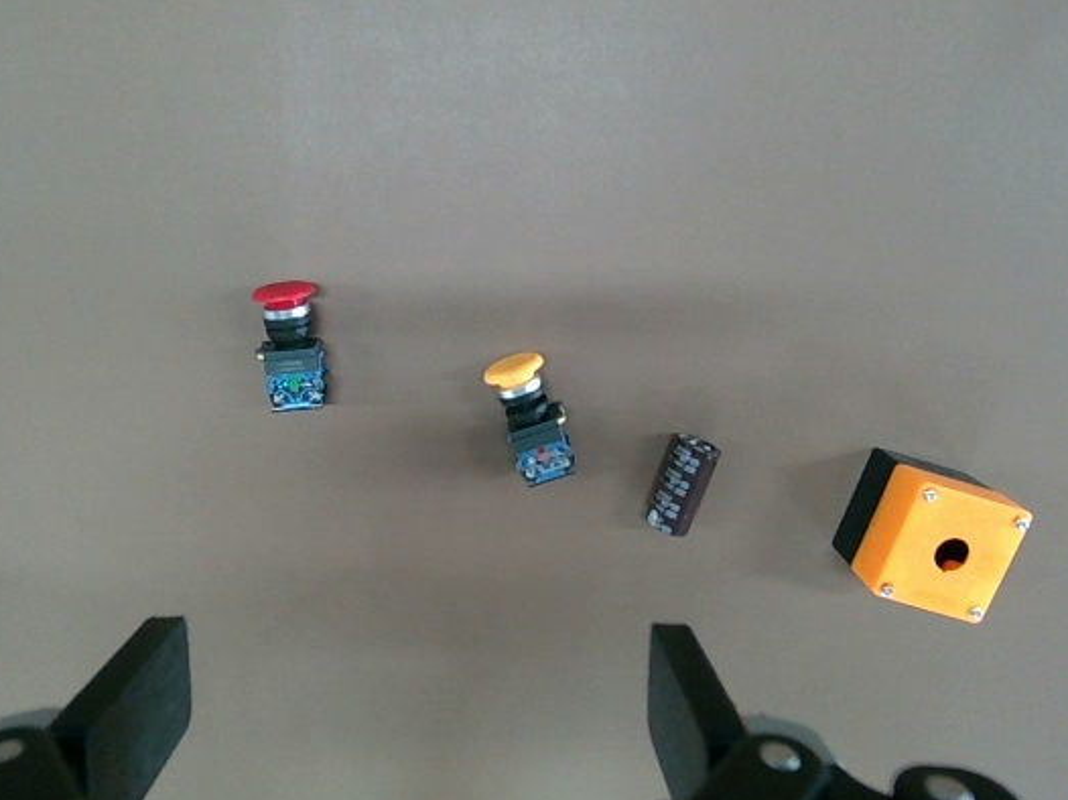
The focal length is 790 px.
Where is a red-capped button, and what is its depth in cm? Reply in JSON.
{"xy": [291, 293], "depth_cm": 47.9}
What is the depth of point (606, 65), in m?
0.47
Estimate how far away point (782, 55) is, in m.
0.47
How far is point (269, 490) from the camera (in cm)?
53.8
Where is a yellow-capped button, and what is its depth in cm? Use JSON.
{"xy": [510, 372], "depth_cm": 48.6}
